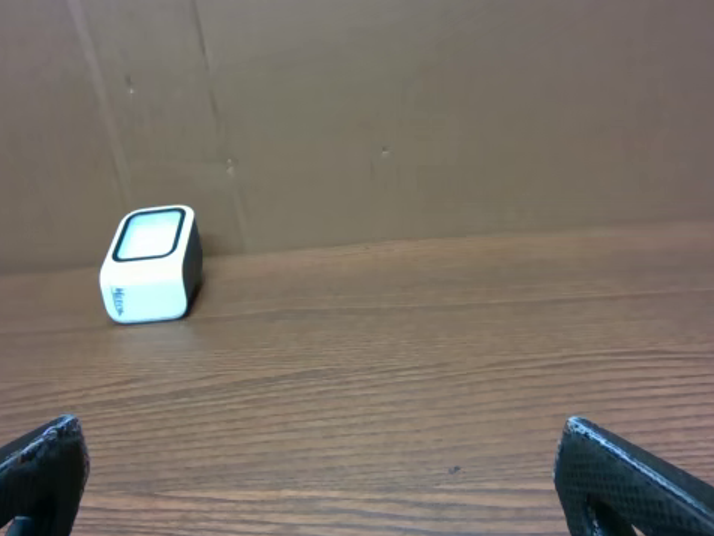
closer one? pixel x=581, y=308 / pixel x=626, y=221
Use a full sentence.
For pixel x=581, y=308 versus pixel x=626, y=221, closer to the camera is pixel x=581, y=308.
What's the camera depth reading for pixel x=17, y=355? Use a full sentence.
Pixel x=17, y=355 has a depth from the camera of 46.8 cm.
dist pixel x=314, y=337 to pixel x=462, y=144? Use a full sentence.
A string stretched from pixel x=314, y=337 to pixel x=462, y=144 would measure 29.6 cm.
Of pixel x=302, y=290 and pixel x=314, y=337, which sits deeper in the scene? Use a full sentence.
From the camera's viewpoint, the farther of pixel x=302, y=290 and pixel x=314, y=337 is pixel x=302, y=290.
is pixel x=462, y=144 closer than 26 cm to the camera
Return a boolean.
false
